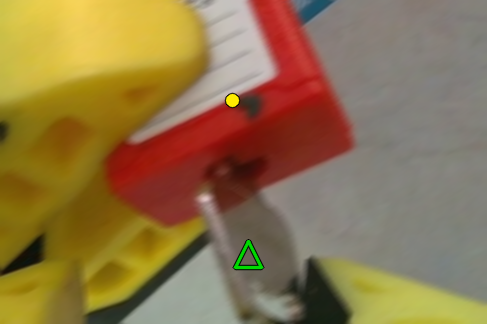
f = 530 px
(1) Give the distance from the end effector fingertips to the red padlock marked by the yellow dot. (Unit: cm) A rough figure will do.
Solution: About 4cm.
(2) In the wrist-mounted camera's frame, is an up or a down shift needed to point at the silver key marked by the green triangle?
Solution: Up.
